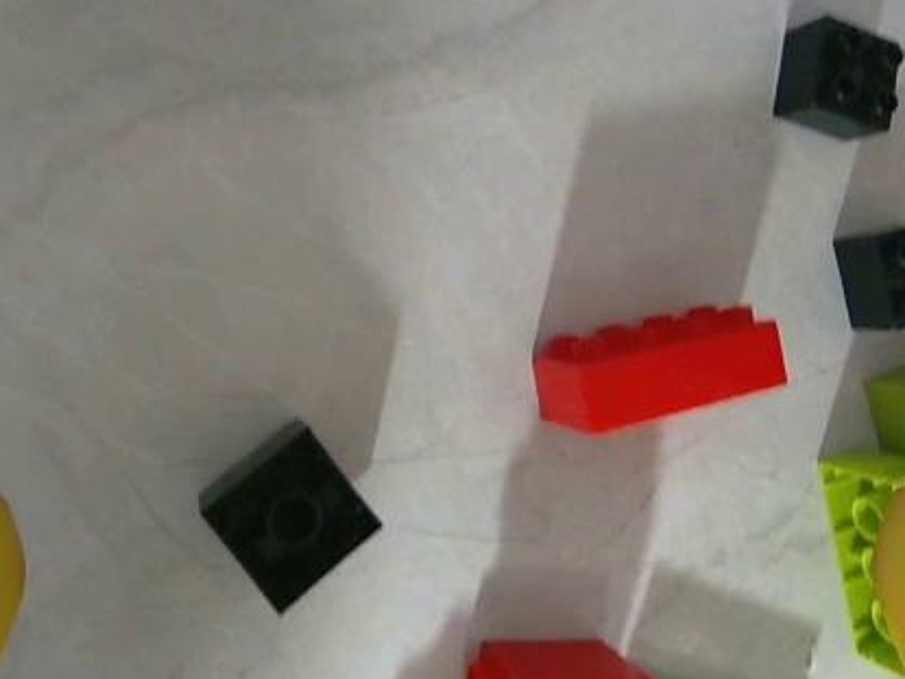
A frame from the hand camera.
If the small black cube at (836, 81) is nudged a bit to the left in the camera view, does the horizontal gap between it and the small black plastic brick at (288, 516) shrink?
Yes
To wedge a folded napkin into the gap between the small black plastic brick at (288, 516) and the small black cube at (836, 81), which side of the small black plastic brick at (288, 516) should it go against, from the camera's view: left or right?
Right
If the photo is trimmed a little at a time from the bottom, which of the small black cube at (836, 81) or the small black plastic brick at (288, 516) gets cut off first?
The small black plastic brick
